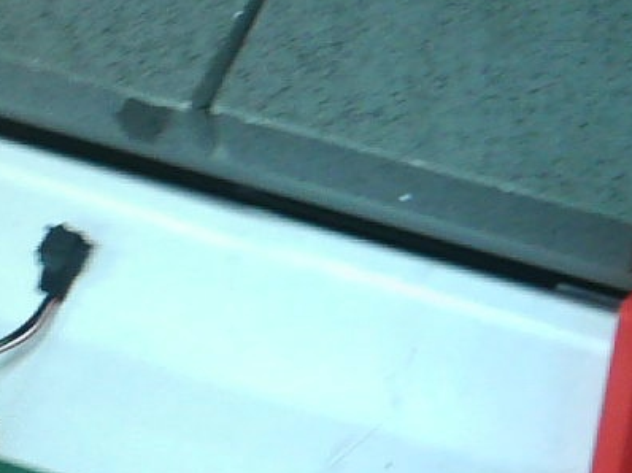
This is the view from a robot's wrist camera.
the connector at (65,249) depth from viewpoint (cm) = 40.5
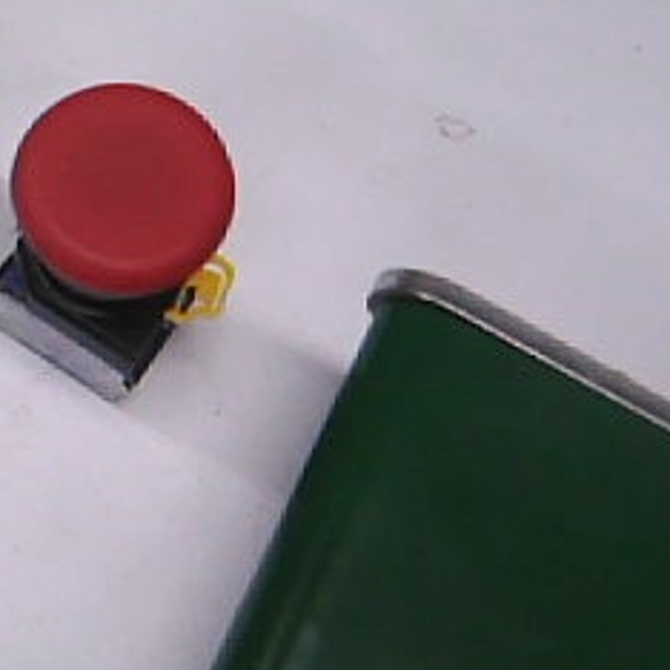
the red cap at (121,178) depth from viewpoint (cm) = 24.3
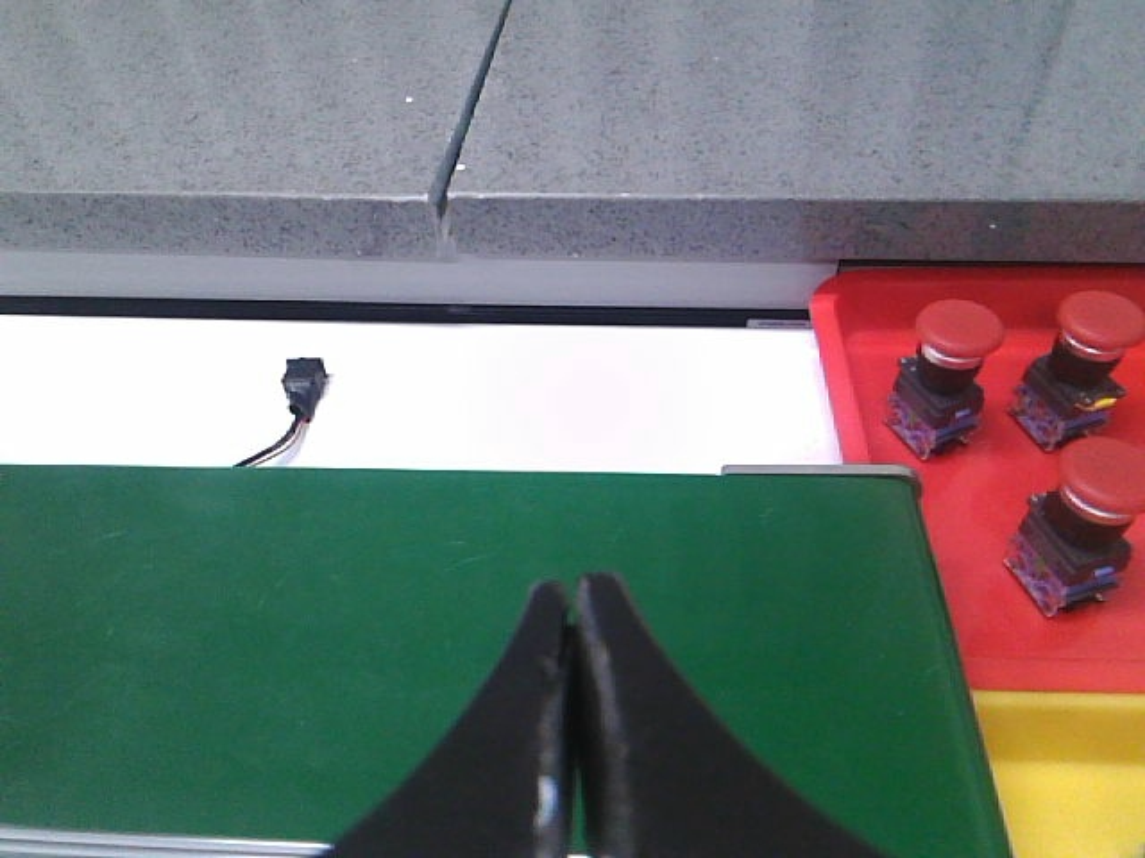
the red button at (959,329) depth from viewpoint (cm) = 40.0
